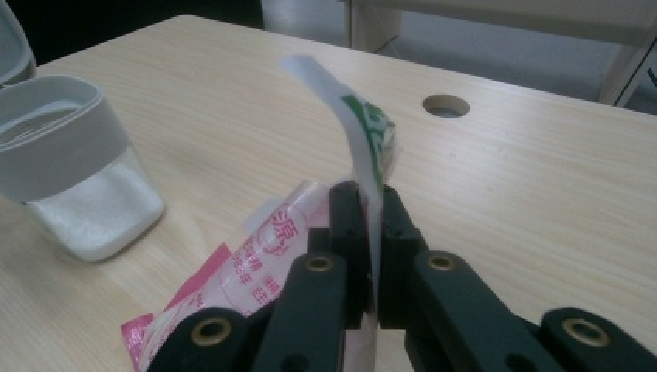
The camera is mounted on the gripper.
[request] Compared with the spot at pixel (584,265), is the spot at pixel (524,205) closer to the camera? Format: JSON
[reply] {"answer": false}
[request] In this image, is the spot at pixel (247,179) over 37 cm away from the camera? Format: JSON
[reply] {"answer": false}
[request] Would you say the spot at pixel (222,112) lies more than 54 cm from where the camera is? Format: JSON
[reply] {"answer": false}
